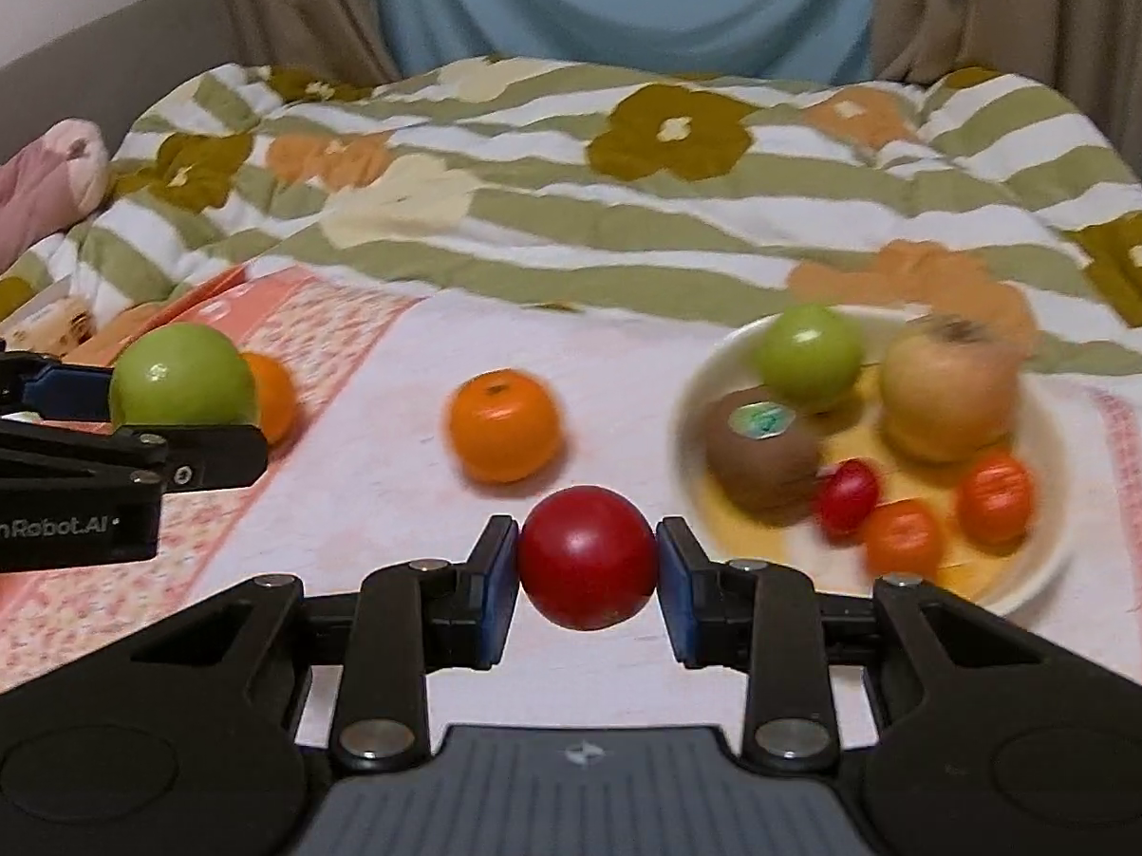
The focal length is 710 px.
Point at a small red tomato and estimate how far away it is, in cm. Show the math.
Location: (848, 494)
Endpoints: (819, 524), (874, 469)
Size in the image = √((874 − 819)² + (524 − 469)²) = 78 px
Real size ≈ 3.3 cm
Depth = focal length × real size ÷ size in the image = 710 × 3.3 ÷ 78 = 30.0 cm
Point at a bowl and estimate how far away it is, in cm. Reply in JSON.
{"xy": [996, 580], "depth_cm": 25.6}
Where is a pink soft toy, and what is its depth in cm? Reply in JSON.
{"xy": [51, 182], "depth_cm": 87.5}
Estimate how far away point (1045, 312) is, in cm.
64.4
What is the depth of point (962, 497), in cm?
27.4
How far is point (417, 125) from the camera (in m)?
1.164
